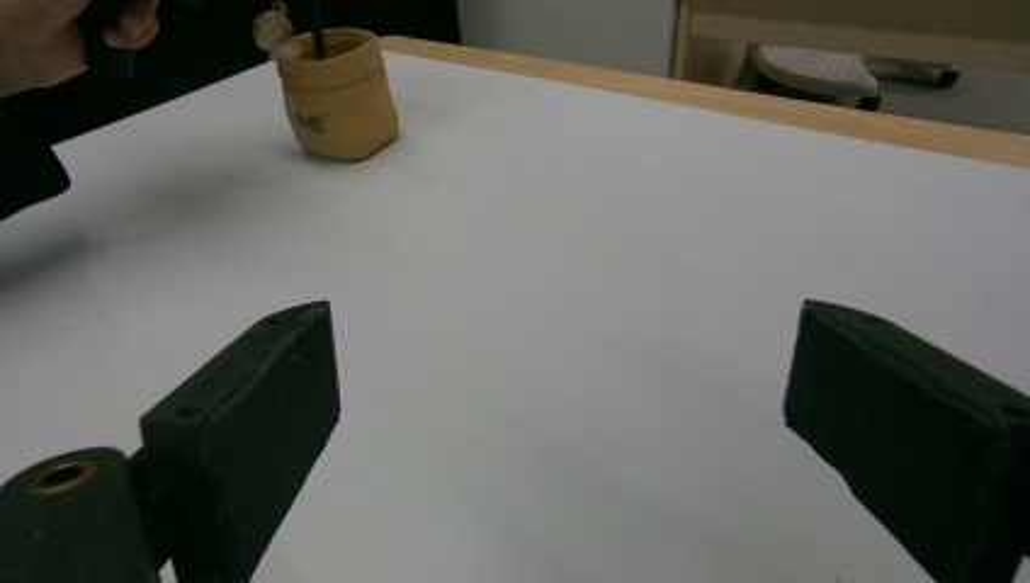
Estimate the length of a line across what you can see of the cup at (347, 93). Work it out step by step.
Real size ≈ 7.4 cm
Edge pixels: (288, 108), (387, 83)
Size in the image = √((387 - 288)² + (108 - 83)²) = 102 px
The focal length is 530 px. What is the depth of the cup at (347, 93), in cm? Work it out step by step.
Distance = focal length · real size / size in the image = 530 · 7.4 / 102 = 38.5 cm
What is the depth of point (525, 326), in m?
0.25
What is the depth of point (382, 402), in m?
0.23
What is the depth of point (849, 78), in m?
1.52
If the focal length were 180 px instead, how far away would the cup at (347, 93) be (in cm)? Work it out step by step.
Distance = focal length · real size / size in the image = 180 · 7.4 / 102 = 13.1 cm
